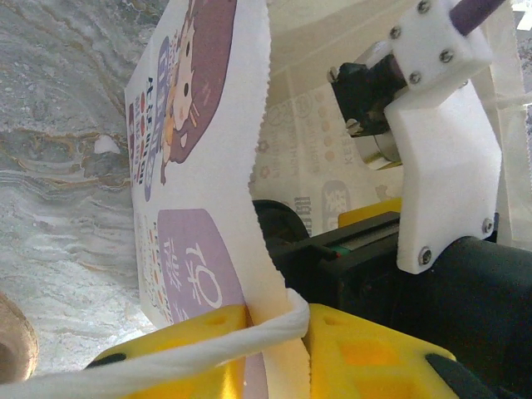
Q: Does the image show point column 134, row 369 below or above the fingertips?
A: below
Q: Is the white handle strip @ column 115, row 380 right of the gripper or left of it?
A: left
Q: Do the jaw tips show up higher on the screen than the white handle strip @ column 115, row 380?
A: yes
